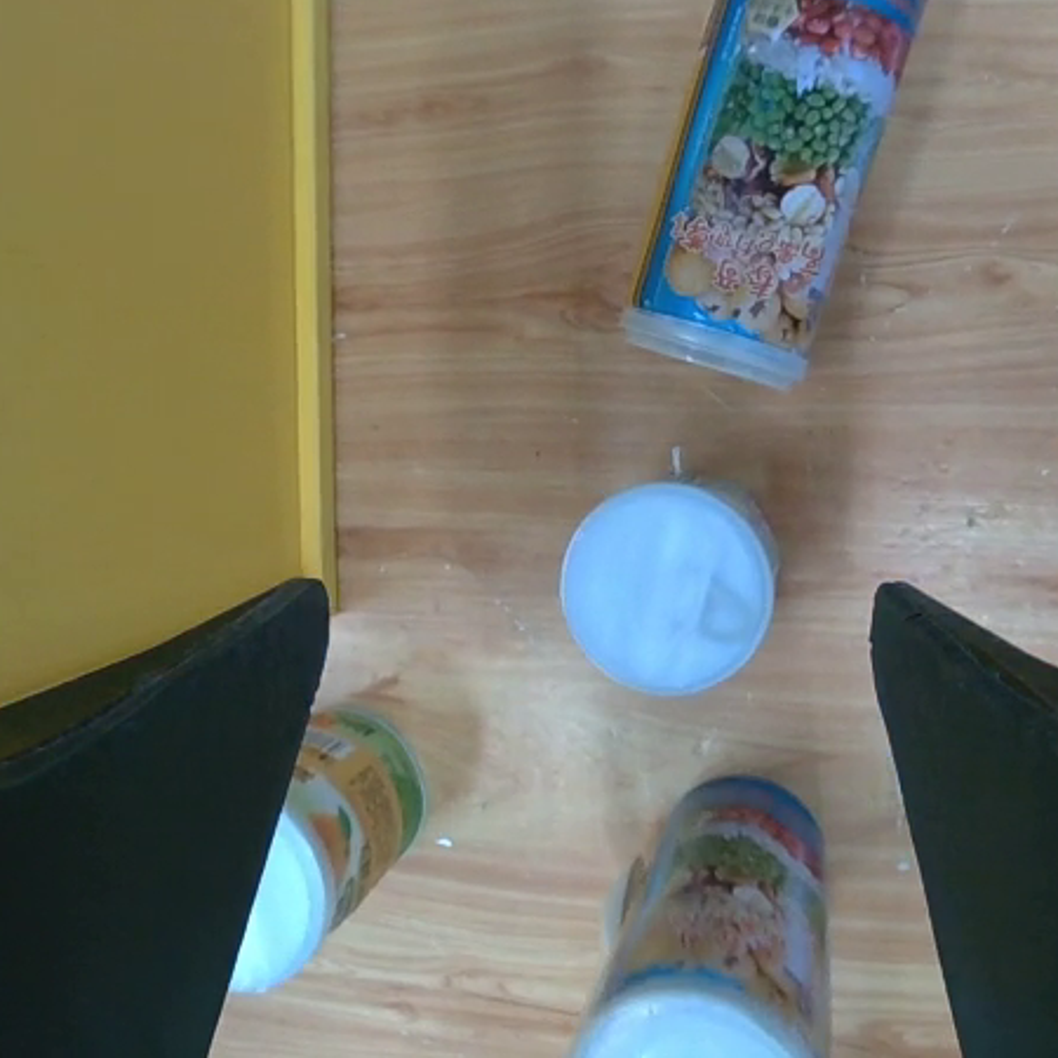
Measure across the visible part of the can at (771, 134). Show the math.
Physical size ≈ 5.9 cm
Edge pixels: (688, 108), (868, 165)
Size in the image = √((868 - 688)² + (165 - 108)²) = 189 px
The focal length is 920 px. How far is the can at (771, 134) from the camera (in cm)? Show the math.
Depth = focal length × physical size / size in the image = 920 × 5.9 / 189 = 28.7 cm
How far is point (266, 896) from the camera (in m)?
0.307
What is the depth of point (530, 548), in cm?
37.2
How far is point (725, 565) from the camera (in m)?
0.286
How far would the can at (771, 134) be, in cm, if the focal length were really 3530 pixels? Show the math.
Depth = focal length × physical size / size in the image = 3530 × 5.9 / 189 = 110.2 cm
